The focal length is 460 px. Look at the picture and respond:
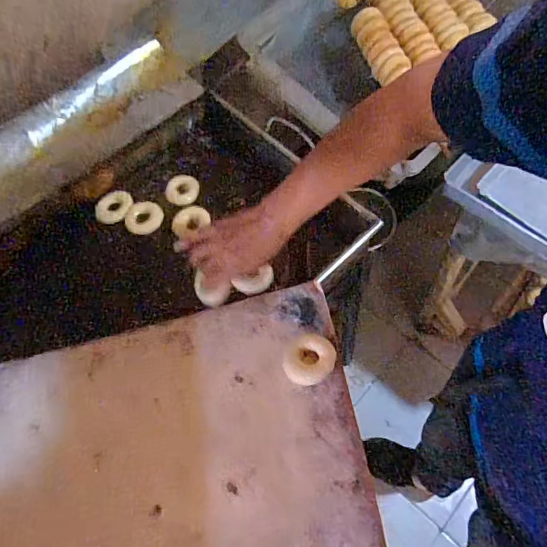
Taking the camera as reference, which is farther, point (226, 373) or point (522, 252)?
point (522, 252)

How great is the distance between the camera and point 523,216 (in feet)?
2.74

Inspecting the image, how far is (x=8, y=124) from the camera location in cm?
85.4

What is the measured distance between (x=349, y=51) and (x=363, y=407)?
105.5cm

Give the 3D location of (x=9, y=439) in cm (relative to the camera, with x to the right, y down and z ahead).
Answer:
(-37.6, 23.9, 70.0)

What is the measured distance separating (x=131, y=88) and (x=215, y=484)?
0.76m

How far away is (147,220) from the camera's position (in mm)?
913

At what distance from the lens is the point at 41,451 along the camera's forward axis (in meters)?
0.67

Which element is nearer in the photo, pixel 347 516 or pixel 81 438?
pixel 347 516

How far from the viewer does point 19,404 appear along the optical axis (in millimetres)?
730

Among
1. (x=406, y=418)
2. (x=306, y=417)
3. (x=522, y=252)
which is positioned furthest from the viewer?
(x=406, y=418)

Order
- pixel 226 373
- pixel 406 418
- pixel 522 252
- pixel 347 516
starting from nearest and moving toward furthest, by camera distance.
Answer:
pixel 347 516 < pixel 226 373 < pixel 522 252 < pixel 406 418

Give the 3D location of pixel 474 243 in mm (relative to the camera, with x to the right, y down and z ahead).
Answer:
(457, -67, 1002)

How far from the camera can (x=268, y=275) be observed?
0.74 metres

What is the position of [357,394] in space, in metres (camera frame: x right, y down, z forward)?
(0.284, 0.396, 1.501)

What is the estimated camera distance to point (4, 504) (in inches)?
25.29

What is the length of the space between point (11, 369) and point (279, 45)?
868 millimetres

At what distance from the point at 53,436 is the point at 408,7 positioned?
1081 millimetres

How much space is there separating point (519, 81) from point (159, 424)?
589 mm

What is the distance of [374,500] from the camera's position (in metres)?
0.53

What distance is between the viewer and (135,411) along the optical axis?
2.218 ft

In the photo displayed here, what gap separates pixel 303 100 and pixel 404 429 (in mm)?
1062

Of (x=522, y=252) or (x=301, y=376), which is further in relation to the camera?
(x=522, y=252)
